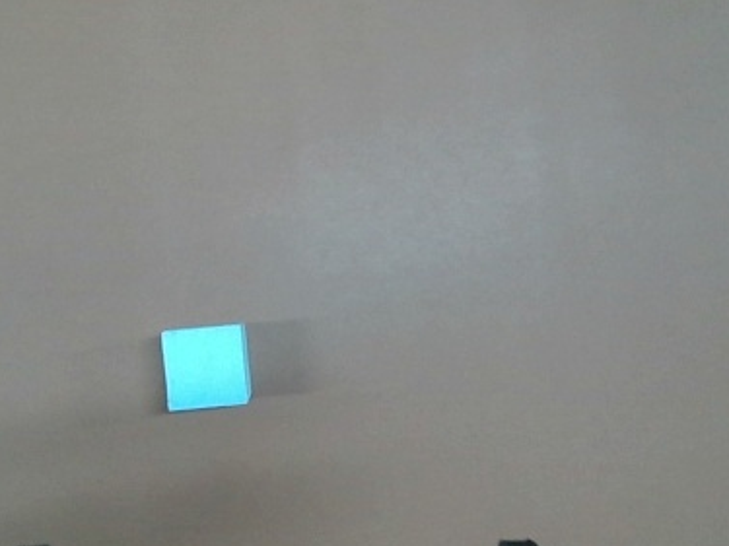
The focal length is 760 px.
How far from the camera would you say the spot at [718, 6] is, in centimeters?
64.9 centimetres.
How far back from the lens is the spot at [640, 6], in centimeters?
64.4 centimetres.
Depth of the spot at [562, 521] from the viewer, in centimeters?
62.5 centimetres.
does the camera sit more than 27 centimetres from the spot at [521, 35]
Yes.
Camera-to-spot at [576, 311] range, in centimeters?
63.1 centimetres.
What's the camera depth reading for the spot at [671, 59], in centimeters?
64.4 centimetres.
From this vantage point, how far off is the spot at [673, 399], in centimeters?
63.5 centimetres.
